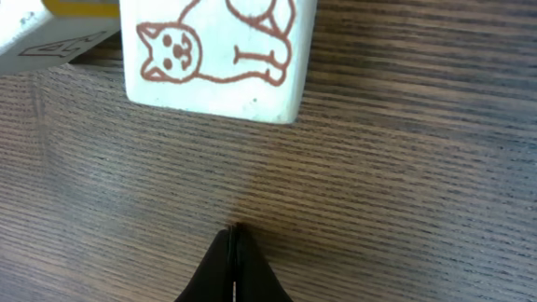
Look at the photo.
Lining up with the pale cat cube @ column 216, row 22 — what's the left/right and up/down move for the gripper, in mm? Roughly is fine.
2 millimetres to the left, 67 millimetres up
